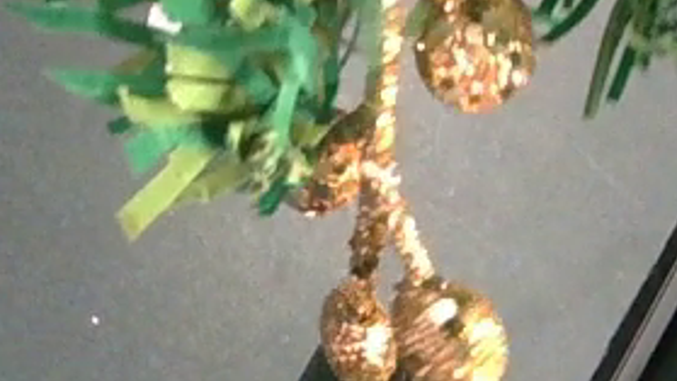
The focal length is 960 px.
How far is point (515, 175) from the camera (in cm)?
25.8
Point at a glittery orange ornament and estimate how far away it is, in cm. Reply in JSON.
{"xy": [454, 353], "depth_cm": 8.0}
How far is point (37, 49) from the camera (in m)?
0.202
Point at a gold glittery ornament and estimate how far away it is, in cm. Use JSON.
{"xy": [476, 57], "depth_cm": 7.9}
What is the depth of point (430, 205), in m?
0.247
